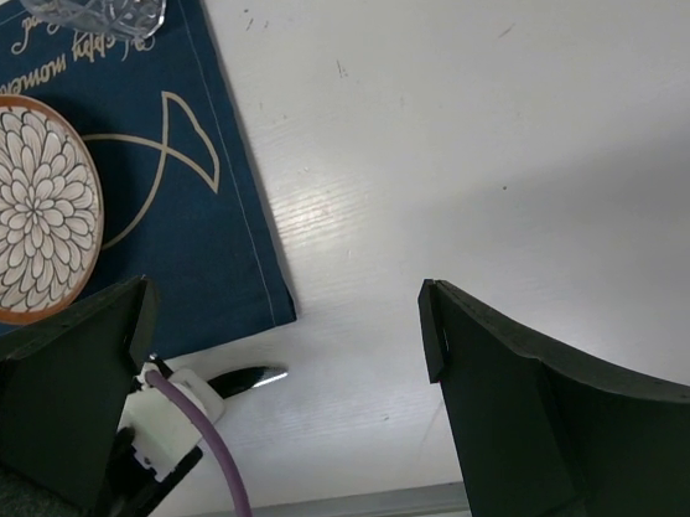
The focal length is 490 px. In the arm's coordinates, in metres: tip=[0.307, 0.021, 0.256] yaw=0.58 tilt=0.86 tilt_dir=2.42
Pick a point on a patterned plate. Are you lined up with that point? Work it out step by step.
Patterned plate: pixel (11, 206)
Where the gripper would land if lowered straight down: (390, 235)
Gap right in the picture ≈ -0.362 m
Gap up in the picture ≈ 0.020 m
Picture right, in the arm's axes = (cos(yaw), sin(yaw)) = (cos(0.58), sin(0.58)) = (0.836, 0.548)
Picture up, in the arm's axes = (-sin(yaw), cos(yaw)) = (-0.548, 0.836)
Move = gap right · picture right + gap up · picture up = -0.362 · (0.836, 0.548) + 0.020 · (-0.548, 0.836) = (-0.314, -0.182) m
Goal = tip + move = (0.307, 0.021) + (-0.314, -0.182) = (-0.007, -0.161) m
Length of the move = √((-0.314)² + (-0.182)²) = 0.363 m
Lined up (within 0.02 m)? 0.363 ≥ 0.02, so no
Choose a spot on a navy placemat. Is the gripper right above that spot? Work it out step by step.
Navy placemat: pixel (207, 243)
Where the gripper would land if lowered straight down: (390, 235)
Gap right in the picture ≈ -0.155 m
Gap up in the picture ≈ -0.010 m
Picture right, in the arm's axes = (cos(yaw), sin(yaw)) = (cos(0.58), sin(0.58)) = (0.836, 0.548)
Picture up, in the arm's axes = (-sin(yaw), cos(yaw)) = (-0.548, 0.836)
Move = gap right · picture right + gap up · picture up = -0.155 · (0.836, 0.548) + (-0.010) · (-0.548, 0.836) = (-0.124, -0.093) m
Goal = tip + move = (0.307, 0.021) + (-0.124, -0.093) = (0.183, -0.072) m
Length of the move = √((-0.124)² + (-0.093)²) = 0.155 m
Lined up (within 0.02 m)? 0.155 ≥ 0.02, so no
